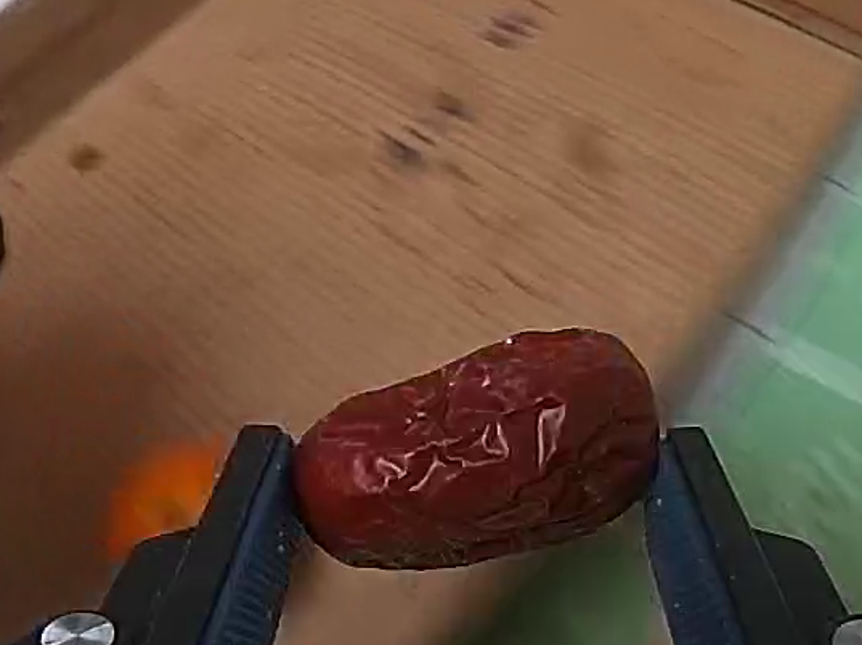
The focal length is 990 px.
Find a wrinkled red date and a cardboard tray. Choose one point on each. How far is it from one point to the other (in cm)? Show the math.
Wrinkled red date: pixel (517, 446), depth ≈ 10.9 cm
Cardboard tray: pixel (429, 77), depth ≈ 26.7 cm
Offset in the image plane ≈ 6.2 cm
Depth offset = 26.7 - 10.9 = 15.8 cm
Distance = √(offset in the image plane² + depth offset²) = √(6.2² + 15.8²) = 17.0 cm
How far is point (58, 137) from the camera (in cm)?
27.6
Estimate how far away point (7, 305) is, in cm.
23.7
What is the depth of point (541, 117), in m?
0.252
